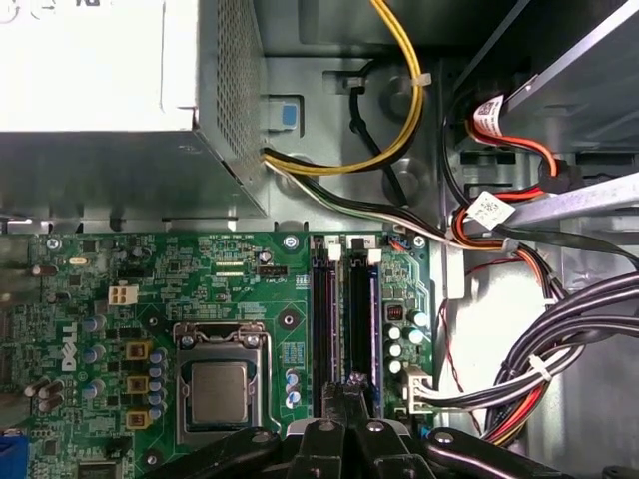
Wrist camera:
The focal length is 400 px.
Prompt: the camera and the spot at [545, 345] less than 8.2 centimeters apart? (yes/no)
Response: No.

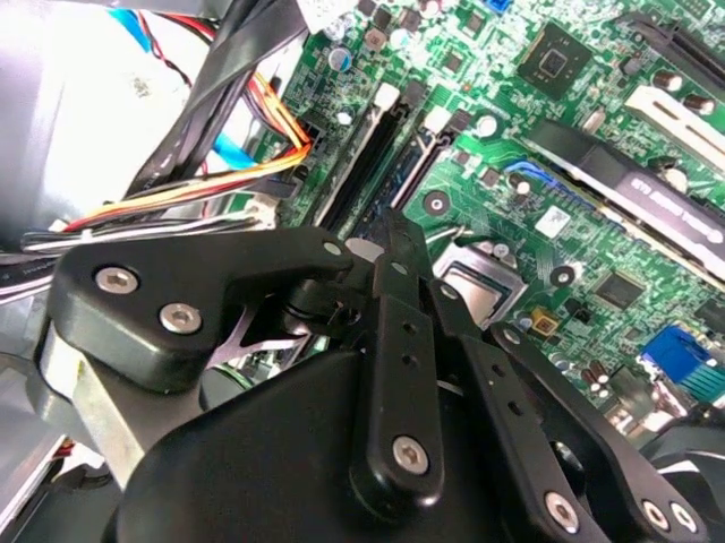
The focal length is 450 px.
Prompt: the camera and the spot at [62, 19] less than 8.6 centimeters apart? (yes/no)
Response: No.

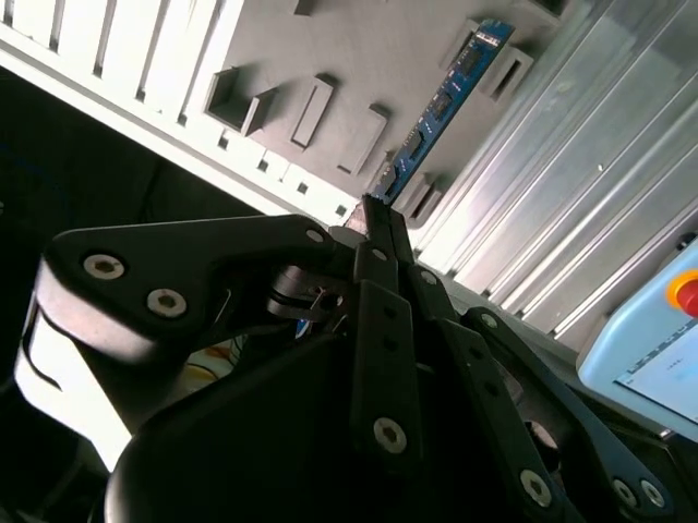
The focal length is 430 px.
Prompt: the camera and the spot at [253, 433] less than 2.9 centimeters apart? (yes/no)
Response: No.

